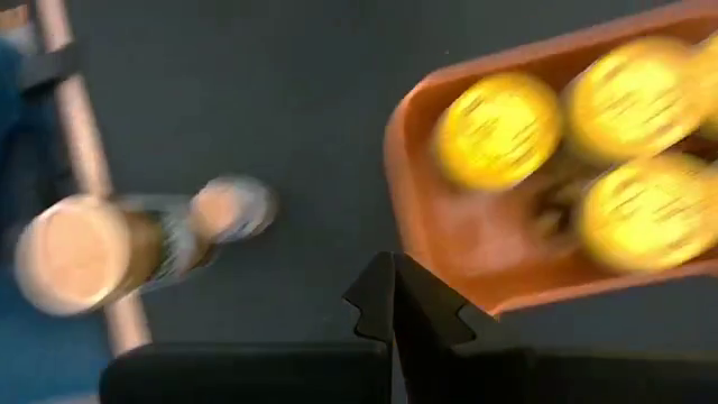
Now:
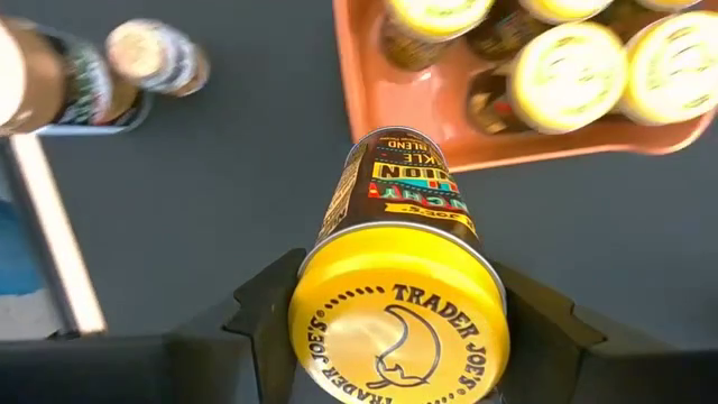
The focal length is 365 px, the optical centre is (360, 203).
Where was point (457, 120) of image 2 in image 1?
[523, 238]
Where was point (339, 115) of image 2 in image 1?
[401, 241]
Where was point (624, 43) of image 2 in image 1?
[704, 165]
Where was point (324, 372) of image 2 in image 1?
out of view
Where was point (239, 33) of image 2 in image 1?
[304, 173]
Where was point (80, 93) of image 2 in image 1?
[169, 251]
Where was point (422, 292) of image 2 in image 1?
out of view
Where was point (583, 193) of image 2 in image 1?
[687, 308]
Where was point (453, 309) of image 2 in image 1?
out of view
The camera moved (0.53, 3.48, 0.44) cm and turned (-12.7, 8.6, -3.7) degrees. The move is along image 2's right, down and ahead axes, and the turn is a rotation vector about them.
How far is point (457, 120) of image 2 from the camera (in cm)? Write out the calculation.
In image 1: (523, 238)
Lens distortion: small
Without the rotation = (523, 238) rotated by (12.7, -8.6, 3.7) degrees = (461, 165)
Parallax in y = 165 - 120 = 45 px
Pixels from centre = 165 - 203 = -38 px
Depth = (focal length * move down - pixels from centre * move ahead) / parallax = (365 * 3.48 - (-38) * 0.44) / 45 = (1270.2 - (-16.72)) / 45 = 1286.92 / 45 = 28.6 cm
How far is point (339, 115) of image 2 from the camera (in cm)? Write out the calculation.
In image 1: (401, 241)
Lens distortion: small
Without the rotation = (401, 241) rotated by (12.7, -8.6, 3.7) degrees = (346, 160)
Parallax in y = 160 - 115 = 45 px
Pixels from centre = 160 - 203 = -43 px
Depth = (focal length * move down - pixels from centre * move ahead) / parallax = (365 * 3.48 - (-43) * 0.44) / 45 = (1270.2 - (-18.92)) / 45 = 1289.12 / 45 = 28.6 cm
